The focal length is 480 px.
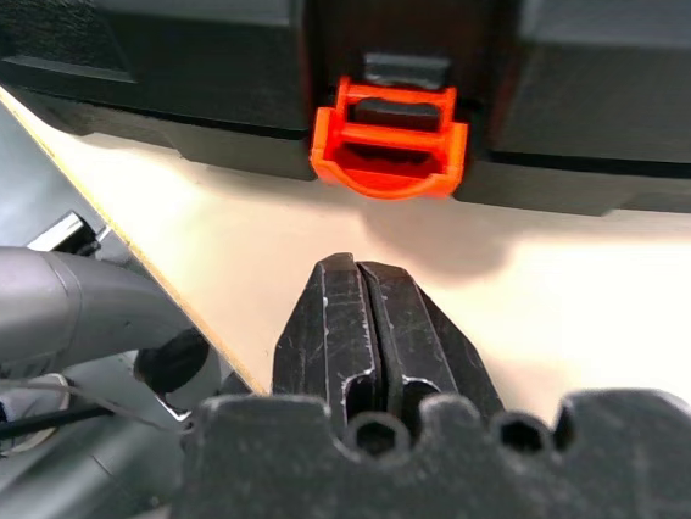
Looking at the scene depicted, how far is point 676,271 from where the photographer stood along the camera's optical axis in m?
0.119

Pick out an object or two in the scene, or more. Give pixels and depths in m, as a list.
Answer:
- orange latch (388,151): 0.091 m

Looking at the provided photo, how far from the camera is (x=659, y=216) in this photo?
12.1cm

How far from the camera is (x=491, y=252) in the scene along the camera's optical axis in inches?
4.77

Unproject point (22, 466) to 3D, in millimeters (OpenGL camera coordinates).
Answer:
(-584, -375, -840)

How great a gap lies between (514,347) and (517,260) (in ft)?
0.070

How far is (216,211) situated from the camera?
0.434 ft

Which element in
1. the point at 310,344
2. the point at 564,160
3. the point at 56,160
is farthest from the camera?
the point at 56,160

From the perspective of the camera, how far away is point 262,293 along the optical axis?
4.91 inches

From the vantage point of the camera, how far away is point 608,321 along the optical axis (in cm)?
11.6

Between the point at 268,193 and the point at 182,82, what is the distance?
4.5cm

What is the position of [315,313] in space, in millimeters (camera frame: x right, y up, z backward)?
(-5, -8, -73)

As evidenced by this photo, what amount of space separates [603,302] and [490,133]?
0.056 m

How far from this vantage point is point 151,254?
0.131m

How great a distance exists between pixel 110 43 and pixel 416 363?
0.260 feet

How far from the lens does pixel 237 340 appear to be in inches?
4.80

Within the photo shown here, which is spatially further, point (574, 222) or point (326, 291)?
point (574, 222)

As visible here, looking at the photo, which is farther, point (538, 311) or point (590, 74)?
point (538, 311)
